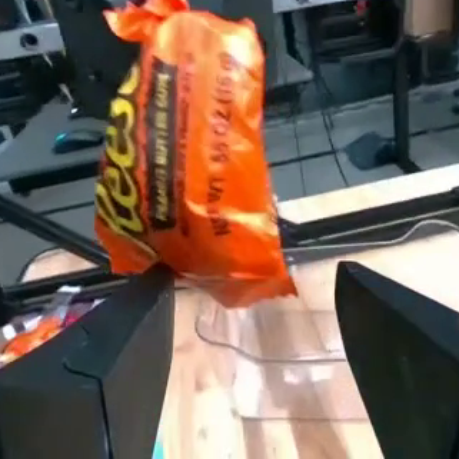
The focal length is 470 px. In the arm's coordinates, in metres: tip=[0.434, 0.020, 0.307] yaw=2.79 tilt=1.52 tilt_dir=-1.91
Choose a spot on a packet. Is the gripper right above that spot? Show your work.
Packet: at (186, 145)
Spot straight below the gripper: (263, 280)
Offset right in the picture ~ -0.009 m
Offset up in the picture ~ -0.003 m
Picture right, in the arm's axes = (cos(yaw), sin(yaw)) = (cos(2.79), sin(2.79)) = (-0.939, 0.344)
Picture up, in the arm's axes = (-sin(yaw), cos(yaw)) = (-0.344, -0.939)
Move = offset right * picture right + offset up * picture up = -0.009 * (-0.939, 0.344) + (-0.003) * (-0.344, -0.939) = (0.009, 0.000) m
New position = tip + move = (0.434, 0.020) + (0.009, 0.000) = (0.443, 0.020) m
Length of the move = sqrt(0.009**2 + 0.000**2) = 0.009 m
Lined up (within 0.02 m)? 0.009 < 0.02, so yes
